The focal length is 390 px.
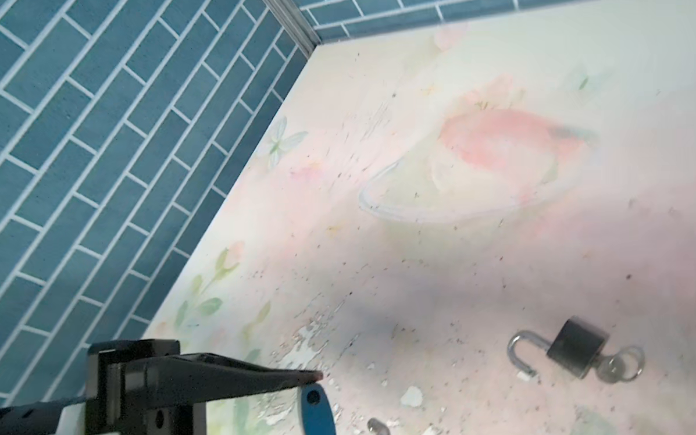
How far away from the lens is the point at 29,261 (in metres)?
0.604

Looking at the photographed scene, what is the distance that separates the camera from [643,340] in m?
0.254

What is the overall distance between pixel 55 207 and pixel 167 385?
55.3 centimetres

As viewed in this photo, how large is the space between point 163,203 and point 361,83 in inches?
15.31

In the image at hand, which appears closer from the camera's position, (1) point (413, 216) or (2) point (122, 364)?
(2) point (122, 364)

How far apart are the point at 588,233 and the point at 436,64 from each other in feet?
1.068

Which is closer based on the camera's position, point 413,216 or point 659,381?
point 659,381

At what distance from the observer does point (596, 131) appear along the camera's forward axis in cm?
35.7

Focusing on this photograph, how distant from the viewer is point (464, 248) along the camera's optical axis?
38.0 cm

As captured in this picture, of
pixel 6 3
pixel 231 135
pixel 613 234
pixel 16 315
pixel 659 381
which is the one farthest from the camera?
pixel 231 135

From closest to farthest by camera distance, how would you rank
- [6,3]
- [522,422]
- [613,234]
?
1. [522,422]
2. [613,234]
3. [6,3]

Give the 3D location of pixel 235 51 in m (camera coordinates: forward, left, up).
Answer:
(0.767, 0.198, 0.279)

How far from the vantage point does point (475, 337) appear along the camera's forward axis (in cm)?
32.8

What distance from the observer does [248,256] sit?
23.27 inches

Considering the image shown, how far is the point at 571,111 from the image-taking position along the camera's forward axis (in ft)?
1.266

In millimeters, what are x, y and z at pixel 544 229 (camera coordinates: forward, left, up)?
(340, -180, -11)

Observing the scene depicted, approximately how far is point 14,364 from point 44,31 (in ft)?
1.428

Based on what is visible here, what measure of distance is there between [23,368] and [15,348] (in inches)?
1.27

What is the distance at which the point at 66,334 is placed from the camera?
64.4cm

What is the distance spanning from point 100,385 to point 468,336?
26.6cm

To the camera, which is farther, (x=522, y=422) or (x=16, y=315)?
(x=16, y=315)

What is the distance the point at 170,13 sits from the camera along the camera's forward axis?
68.8cm

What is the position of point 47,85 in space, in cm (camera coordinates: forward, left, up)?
(59.7, 40.2, 16.5)
